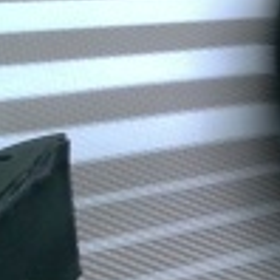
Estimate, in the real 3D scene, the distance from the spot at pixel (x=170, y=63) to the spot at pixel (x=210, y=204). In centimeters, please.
5.0cm
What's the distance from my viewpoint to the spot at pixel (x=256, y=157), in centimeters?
19.4cm
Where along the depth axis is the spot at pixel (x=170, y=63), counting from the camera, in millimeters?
204mm
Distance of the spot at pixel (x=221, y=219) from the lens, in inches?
7.2in
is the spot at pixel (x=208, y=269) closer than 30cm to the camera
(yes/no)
yes
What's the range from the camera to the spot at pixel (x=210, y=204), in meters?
0.185m
